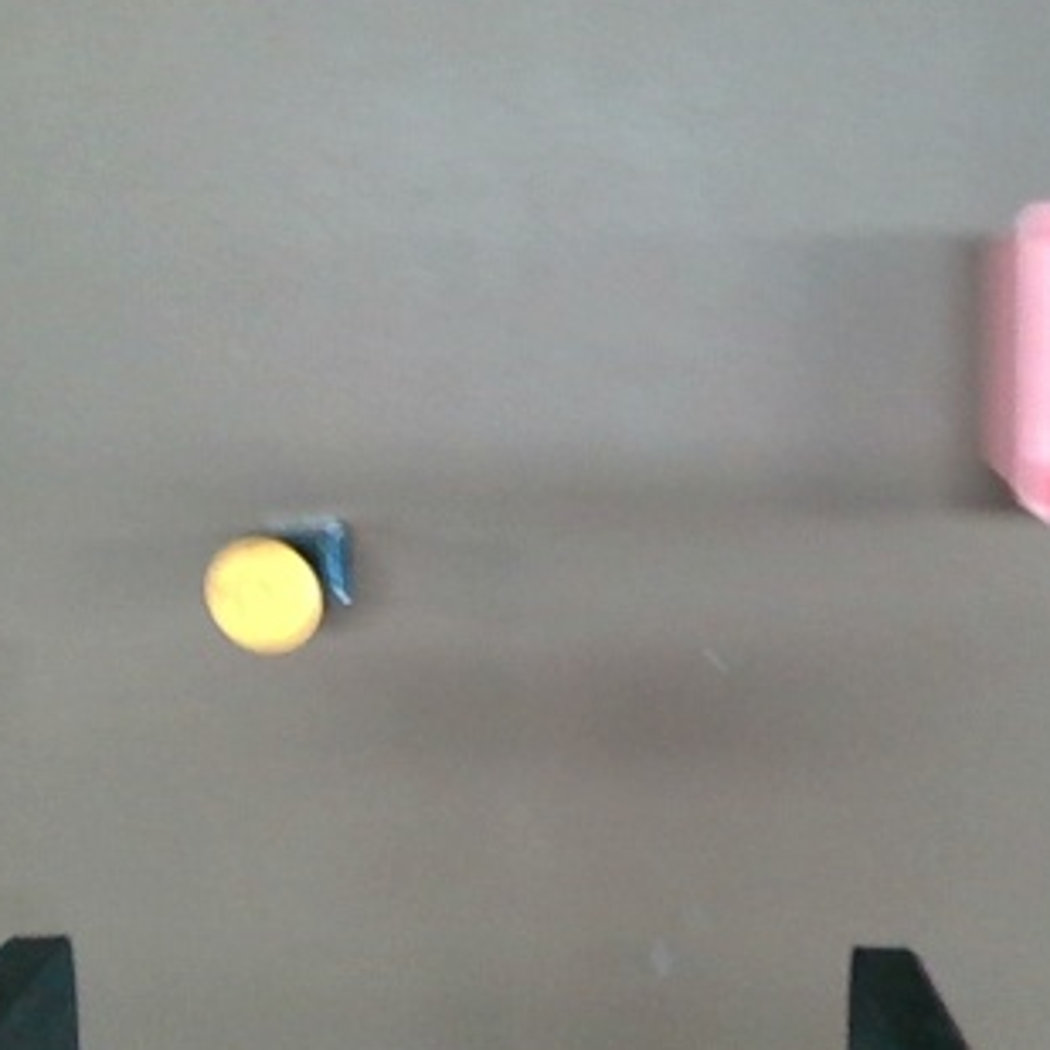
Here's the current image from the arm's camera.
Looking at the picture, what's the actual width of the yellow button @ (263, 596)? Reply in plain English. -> To fit around the yellow button @ (263, 596), the fingers should spread 4.5 cm.
